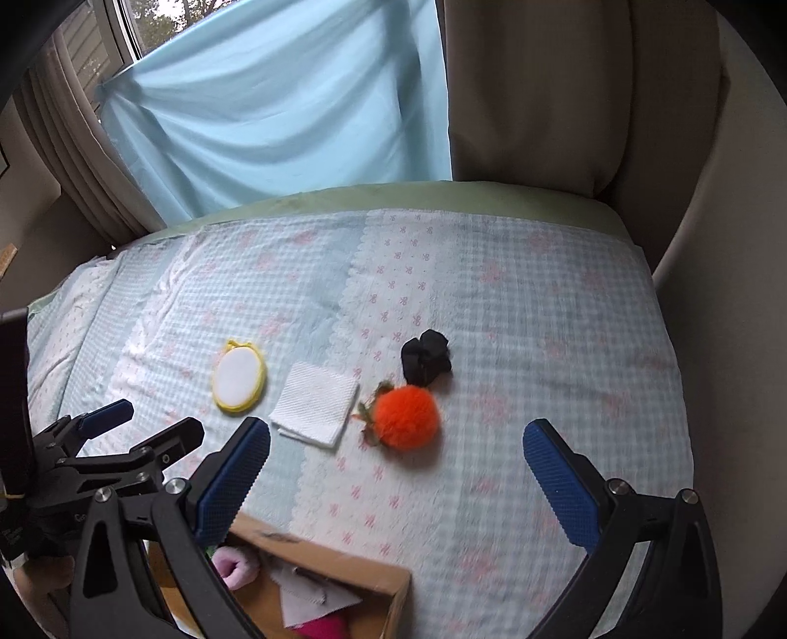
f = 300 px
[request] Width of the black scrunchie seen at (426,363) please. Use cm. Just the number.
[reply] 5.9
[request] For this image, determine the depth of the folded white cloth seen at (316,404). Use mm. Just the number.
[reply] 381
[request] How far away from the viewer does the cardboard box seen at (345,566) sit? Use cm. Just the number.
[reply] 23.1
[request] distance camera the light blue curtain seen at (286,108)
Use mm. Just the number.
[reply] 635
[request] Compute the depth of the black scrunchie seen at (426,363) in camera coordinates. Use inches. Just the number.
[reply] 14.1
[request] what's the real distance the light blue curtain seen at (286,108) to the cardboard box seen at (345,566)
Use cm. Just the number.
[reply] 99.4
